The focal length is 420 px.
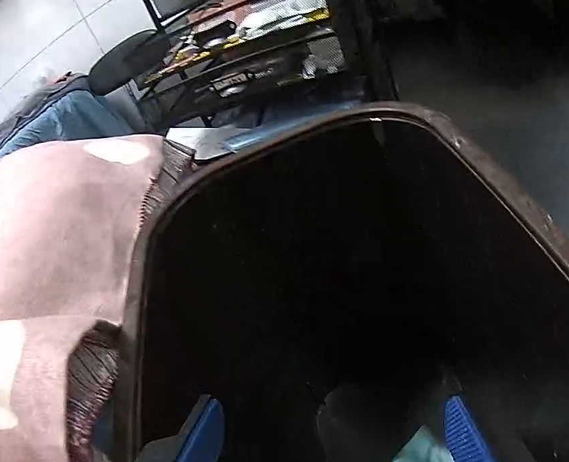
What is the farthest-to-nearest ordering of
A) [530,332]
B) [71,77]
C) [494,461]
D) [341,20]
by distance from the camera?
[71,77] → [341,20] → [530,332] → [494,461]

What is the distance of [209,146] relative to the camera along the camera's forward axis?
69.8cm

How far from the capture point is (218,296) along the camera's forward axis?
0.307m

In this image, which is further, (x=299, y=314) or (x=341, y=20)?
(x=341, y=20)

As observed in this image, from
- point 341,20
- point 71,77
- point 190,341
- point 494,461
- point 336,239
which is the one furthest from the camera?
point 71,77

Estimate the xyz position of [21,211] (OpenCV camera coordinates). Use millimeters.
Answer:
(-191, -22, 258)

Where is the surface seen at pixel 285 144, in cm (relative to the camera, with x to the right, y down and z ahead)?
(0.0, -6.2, 29.2)

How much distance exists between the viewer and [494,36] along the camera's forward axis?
2091mm

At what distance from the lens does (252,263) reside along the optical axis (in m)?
0.329

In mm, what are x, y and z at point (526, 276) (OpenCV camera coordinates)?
(111, 18, 168)

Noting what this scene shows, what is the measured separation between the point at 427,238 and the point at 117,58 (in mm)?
1189

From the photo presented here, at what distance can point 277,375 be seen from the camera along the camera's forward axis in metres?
0.365

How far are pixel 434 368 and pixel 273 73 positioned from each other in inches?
17.63

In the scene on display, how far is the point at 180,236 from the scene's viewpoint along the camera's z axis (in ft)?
0.925

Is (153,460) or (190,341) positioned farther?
(190,341)

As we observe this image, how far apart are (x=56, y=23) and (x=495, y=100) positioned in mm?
1714

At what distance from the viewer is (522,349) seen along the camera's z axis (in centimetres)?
19.7

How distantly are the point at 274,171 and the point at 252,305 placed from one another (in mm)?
114

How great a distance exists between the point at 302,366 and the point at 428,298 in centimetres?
14.6

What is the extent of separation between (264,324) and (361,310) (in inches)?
3.78

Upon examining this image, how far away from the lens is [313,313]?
0.380 meters

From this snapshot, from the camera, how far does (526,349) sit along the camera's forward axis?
191 mm

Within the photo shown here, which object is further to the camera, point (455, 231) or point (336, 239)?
point (336, 239)
